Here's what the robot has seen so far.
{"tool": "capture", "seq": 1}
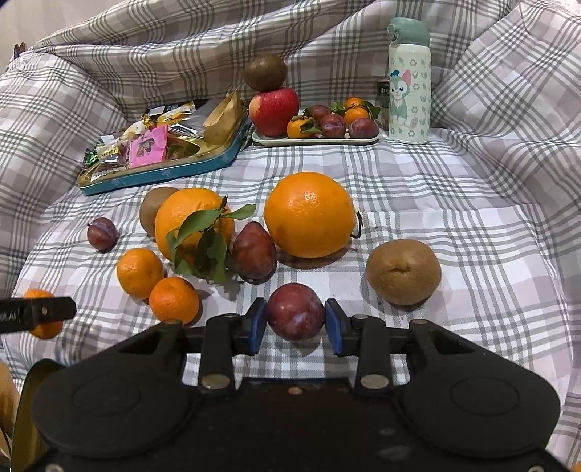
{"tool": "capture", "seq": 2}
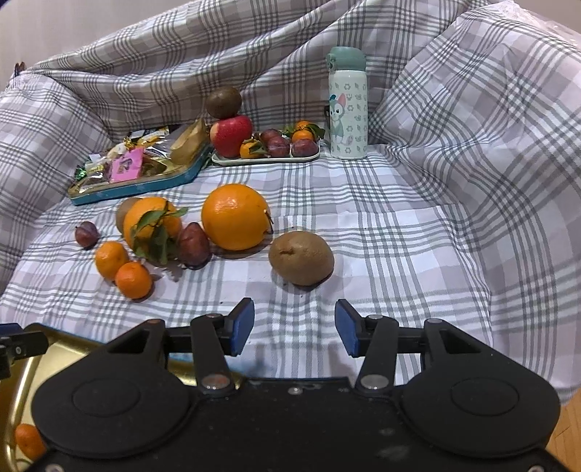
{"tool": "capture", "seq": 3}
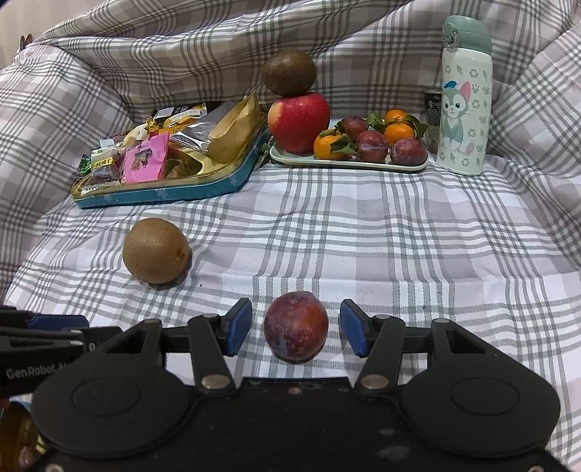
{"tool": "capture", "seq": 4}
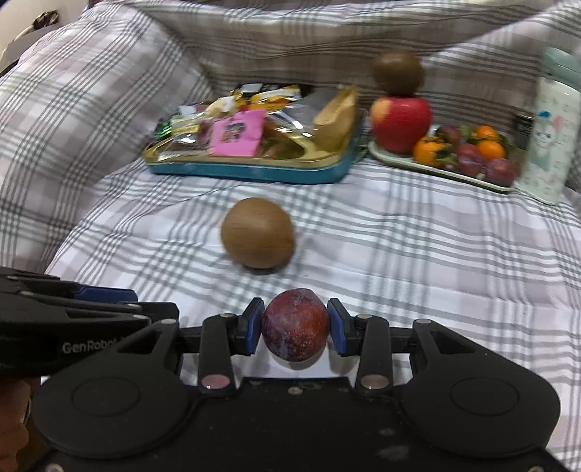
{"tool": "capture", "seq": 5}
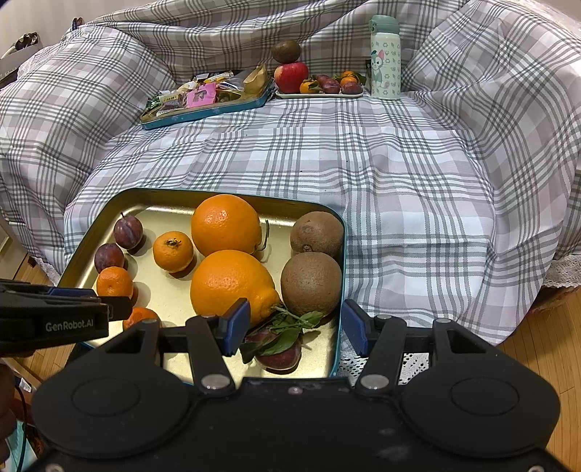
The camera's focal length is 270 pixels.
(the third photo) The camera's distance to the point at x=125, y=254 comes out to 186 mm.
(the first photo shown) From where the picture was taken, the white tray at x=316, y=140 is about 355 mm away.
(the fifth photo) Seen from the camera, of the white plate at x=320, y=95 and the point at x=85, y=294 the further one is the white plate at x=320, y=95.
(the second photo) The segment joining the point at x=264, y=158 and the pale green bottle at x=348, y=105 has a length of 162 mm.
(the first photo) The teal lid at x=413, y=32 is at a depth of 264 mm.
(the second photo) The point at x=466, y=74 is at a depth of 239 mm.
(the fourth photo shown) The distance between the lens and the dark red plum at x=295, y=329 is 113 mm.
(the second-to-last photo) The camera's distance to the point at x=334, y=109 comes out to 284 mm.
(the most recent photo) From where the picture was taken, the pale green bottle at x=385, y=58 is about 441 mm away.
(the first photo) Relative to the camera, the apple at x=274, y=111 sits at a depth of 354 mm.
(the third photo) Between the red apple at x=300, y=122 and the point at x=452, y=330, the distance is 268 mm.
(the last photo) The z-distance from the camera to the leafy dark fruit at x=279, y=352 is 186 mm.
